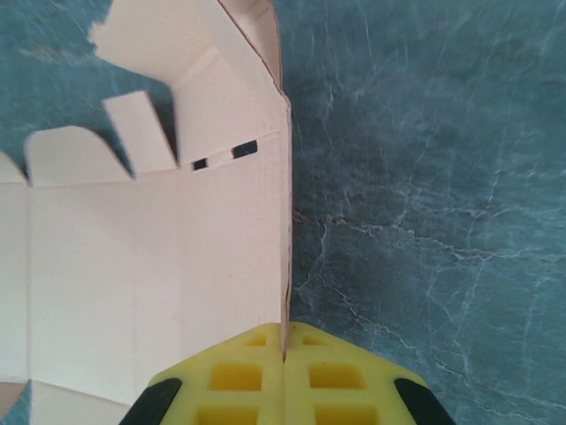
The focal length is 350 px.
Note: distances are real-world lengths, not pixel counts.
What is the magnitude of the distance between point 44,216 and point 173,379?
0.779ft

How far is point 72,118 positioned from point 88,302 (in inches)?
4.88

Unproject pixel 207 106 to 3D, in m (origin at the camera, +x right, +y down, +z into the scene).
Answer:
(-0.038, -0.050, 0.167)

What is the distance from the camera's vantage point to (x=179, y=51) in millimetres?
161

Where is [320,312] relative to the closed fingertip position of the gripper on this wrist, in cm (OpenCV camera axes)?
(1.7, 1.8, 8.7)

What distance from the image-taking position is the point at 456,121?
0.474 ft

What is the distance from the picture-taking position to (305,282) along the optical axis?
0.594 feet

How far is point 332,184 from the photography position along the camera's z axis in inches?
6.62

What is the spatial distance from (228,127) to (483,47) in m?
0.110

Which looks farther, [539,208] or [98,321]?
[98,321]

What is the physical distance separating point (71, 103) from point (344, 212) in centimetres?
19.3

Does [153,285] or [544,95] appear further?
[153,285]

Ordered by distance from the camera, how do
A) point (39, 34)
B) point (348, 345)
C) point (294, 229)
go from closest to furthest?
point (348, 345) → point (294, 229) → point (39, 34)

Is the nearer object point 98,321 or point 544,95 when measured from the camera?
point 544,95

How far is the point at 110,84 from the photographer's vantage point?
21.1 centimetres

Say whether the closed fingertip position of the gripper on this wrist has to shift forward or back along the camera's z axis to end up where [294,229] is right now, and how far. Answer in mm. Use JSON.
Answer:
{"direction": "forward", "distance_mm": 85}

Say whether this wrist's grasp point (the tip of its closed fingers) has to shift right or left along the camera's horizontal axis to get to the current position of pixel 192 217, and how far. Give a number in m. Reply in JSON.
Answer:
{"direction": "left", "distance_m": 0.050}

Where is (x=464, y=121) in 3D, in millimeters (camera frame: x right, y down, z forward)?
(74, -37, 143)

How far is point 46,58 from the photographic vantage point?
228 millimetres

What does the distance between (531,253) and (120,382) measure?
0.246 meters

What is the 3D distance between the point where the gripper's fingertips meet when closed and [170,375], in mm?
36

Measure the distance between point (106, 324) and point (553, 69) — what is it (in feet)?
0.898

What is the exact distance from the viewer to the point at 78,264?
0.235m

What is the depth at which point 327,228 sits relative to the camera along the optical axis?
17.2 centimetres

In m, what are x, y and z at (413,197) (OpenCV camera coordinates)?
(0.057, -0.005, 0.155)

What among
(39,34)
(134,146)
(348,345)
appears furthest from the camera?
(39,34)

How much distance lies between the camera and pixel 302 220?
0.579 feet
